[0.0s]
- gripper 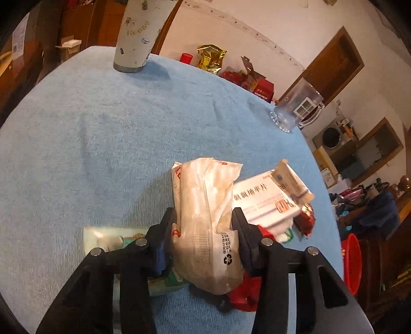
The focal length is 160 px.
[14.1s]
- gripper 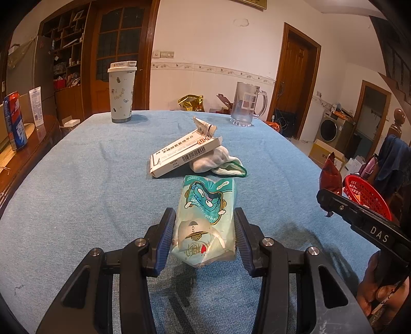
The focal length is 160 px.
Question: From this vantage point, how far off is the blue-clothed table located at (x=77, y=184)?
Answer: Approx. 187 mm

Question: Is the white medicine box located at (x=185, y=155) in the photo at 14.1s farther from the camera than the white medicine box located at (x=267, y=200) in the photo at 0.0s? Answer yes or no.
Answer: Yes

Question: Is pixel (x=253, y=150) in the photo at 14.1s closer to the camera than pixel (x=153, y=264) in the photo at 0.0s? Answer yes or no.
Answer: No

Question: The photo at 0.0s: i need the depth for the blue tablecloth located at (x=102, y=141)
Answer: Approx. 144 mm

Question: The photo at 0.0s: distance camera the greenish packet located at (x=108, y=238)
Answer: Approx. 86 mm

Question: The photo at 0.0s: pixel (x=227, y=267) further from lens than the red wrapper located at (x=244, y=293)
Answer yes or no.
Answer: No

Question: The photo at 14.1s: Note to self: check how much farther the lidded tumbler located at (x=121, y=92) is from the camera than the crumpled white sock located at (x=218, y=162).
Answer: Approx. 112 mm

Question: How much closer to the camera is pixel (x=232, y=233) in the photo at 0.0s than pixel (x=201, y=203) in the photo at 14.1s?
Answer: 30 mm

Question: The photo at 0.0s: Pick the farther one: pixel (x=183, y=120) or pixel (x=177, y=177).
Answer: Pixel (x=183, y=120)

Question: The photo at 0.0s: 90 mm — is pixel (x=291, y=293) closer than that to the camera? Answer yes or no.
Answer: No

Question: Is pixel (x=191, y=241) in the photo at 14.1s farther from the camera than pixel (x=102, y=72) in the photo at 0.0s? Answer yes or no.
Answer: No

